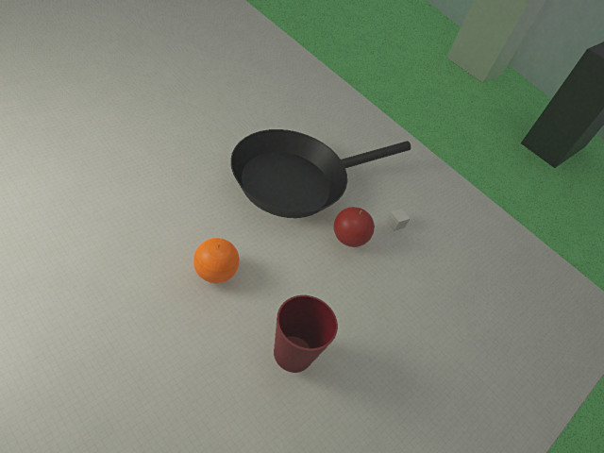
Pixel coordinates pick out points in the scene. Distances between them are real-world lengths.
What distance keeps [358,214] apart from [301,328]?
0.25 metres

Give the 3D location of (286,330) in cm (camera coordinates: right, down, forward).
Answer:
(-2.4, 16.4, 77.7)

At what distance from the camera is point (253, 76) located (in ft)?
4.12

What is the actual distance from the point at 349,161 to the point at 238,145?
23.6 cm

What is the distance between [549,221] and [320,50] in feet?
4.79

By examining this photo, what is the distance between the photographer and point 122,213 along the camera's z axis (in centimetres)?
88.4

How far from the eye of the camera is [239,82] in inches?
48.21

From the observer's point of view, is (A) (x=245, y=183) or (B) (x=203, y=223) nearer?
(B) (x=203, y=223)

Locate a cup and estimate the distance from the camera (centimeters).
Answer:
(303,330), 78.1 centimeters

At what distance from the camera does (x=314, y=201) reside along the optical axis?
3.296 feet

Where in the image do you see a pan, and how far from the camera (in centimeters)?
[295,171], 105.2 centimeters

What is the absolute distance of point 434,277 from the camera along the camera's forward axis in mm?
946

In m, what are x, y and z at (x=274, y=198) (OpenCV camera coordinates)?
(-0.056, -0.056, 0.985)

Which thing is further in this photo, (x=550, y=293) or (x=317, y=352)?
(x=550, y=293)

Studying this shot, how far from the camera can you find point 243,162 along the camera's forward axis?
1024 mm

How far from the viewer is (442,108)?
2.58m

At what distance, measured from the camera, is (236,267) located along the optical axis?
80.8cm

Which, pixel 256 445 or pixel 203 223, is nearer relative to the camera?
pixel 256 445

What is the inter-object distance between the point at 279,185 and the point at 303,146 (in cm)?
12.2
